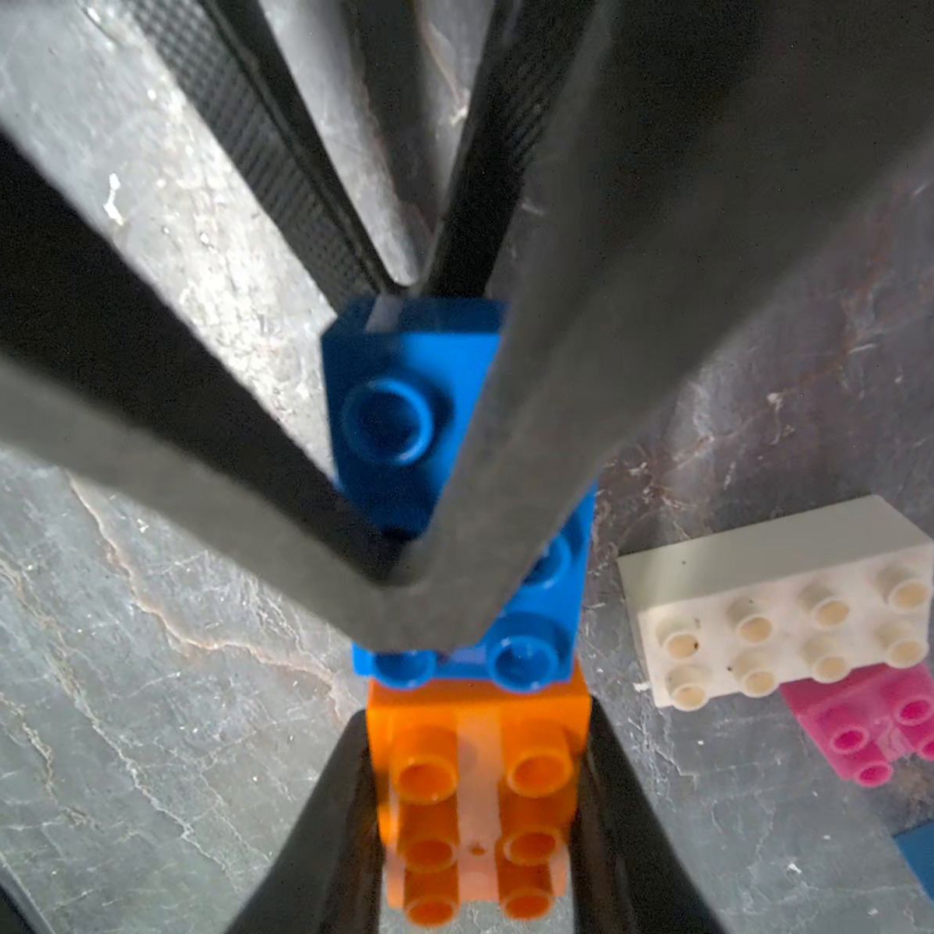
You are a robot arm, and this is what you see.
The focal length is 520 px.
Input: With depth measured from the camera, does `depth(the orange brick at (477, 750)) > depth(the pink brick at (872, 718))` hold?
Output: no
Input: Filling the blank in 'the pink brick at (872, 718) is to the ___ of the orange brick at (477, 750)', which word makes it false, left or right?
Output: left
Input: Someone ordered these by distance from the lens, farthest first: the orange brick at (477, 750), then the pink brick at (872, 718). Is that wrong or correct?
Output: wrong
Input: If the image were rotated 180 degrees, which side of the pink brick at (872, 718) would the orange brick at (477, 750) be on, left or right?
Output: right
